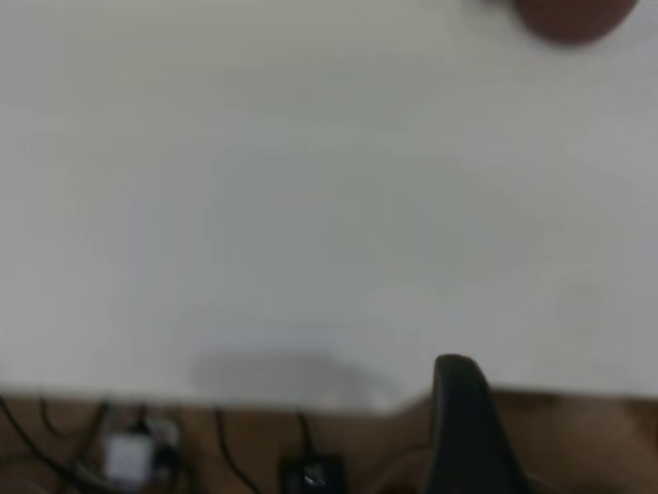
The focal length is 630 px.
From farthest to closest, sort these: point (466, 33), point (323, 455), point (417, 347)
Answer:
point (323, 455), point (466, 33), point (417, 347)

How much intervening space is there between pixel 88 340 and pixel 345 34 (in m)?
0.30

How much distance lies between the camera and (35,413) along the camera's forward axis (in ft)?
4.37

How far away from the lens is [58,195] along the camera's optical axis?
0.47 metres

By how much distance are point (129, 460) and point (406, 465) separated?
54.4cm

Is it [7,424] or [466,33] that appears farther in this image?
[7,424]

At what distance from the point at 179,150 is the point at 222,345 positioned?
15.1 cm

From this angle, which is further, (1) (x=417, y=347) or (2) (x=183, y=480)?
(2) (x=183, y=480)

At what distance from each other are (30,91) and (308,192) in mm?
226

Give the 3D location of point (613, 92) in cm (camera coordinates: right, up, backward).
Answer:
(21.7, 12.7, -49.7)

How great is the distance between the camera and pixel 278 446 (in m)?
1.30

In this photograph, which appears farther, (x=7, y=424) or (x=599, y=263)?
(x=7, y=424)

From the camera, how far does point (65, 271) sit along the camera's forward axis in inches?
18.28

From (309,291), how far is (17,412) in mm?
1124

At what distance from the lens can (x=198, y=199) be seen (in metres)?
0.47

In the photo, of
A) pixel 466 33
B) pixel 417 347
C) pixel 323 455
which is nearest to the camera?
pixel 417 347

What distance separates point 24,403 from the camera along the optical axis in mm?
1337

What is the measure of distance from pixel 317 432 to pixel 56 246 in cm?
92.2

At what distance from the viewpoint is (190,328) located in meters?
0.46

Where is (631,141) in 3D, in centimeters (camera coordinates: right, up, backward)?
(22.8, 8.7, -49.0)

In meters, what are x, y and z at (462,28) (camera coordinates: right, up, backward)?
(0.100, 0.179, -0.502)

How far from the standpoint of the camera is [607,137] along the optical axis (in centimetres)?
49.0

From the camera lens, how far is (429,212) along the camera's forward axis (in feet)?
1.56
